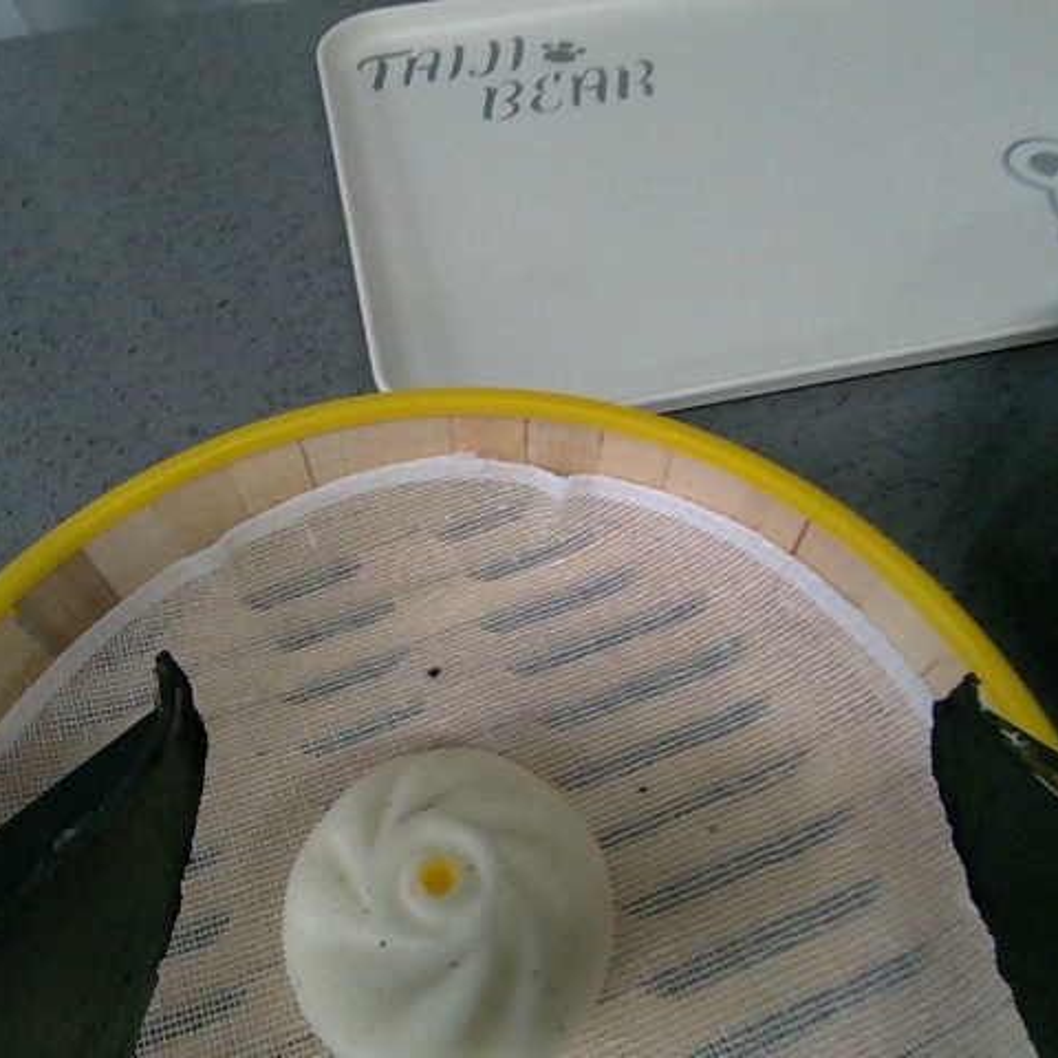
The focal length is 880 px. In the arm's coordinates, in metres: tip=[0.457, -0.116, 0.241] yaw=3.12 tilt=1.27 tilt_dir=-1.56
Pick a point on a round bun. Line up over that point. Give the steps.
Round bun: pixel (448, 898)
Where the gripper would land: (555, 907)
Offset right in the image ≈ -0.017 m
Offset up in the image ≈ 0.000 m
Image right, in the arm's axes = (cos(yaw), sin(yaw)) = (cos(3.12), sin(3.12)) = (-1.000, 0.022)
Image up, in the arm's axes = (-sin(yaw), cos(yaw)) = (-0.022, -1.000)
Move = offset right × image right + offset up × image up = -0.017 × (-1.000, 0.022) + 0.000 × (-0.022, -1.000) = (0.017, 0.000) m
Goal = tip + move = (0.457, -0.116) + (0.017, 0.000) = (0.474, -0.116) m
Distance to move = √(0.017² + 0.000²) = 0.017 m
Already lined up (within 0.02 m)? 0.017 < 0.02, so yes
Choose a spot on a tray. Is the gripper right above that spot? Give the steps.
Tray: pixel (653, 203)
Where the gripper would land: (555, 907)
Offset right in the image ≈ 0.051 m
Offset up in the image ≈ 0.269 m
Image right, in the arm's axes = (cos(yaw), sin(yaw)) = (cos(3.12), sin(3.12)) = (-1.000, 0.022)
Image up, in the arm's axes = (-sin(yaw), cos(yaw)) = (-0.022, -1.000)
Move = offset right × image right + offset up × image up = 0.051 × (-1.000, 0.022) + 0.269 × (-0.022, -1.000) = (-0.057, -0.268) m
Goal = tip + move = (0.457, -0.116) + (-0.057, -0.268) = (0.400, -0.384) m
Distance to move = √((-0.057)² + (-0.268)²) = 0.274 m
Lined up (within 0.02 m)? 0.274 ≥ 0.02, so no
